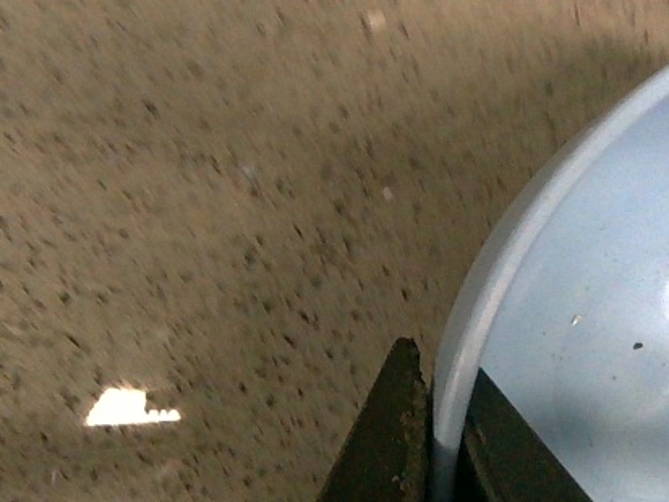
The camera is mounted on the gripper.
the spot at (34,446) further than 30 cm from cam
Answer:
no
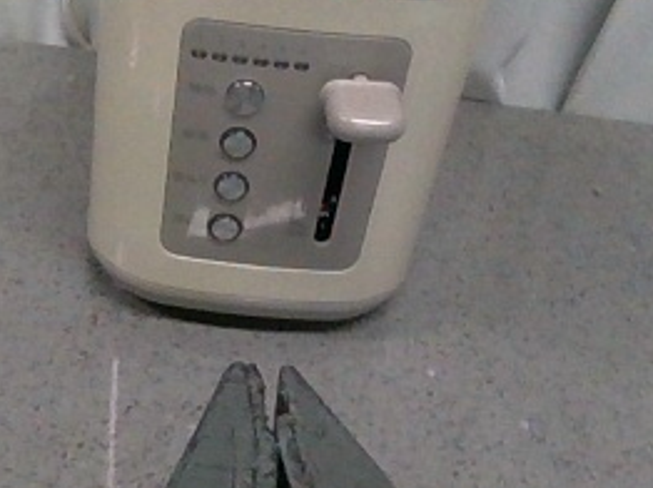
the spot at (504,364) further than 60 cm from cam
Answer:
no
